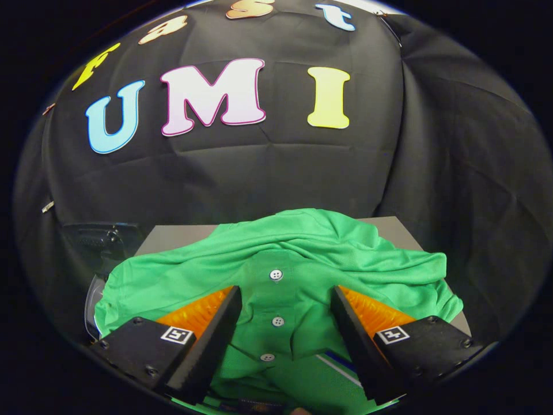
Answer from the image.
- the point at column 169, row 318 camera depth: 8.0 centimeters.
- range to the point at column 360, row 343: 6.4 centimeters.
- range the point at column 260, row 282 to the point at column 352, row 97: 73.5 centimeters.
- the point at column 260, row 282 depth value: 14.2 centimeters.
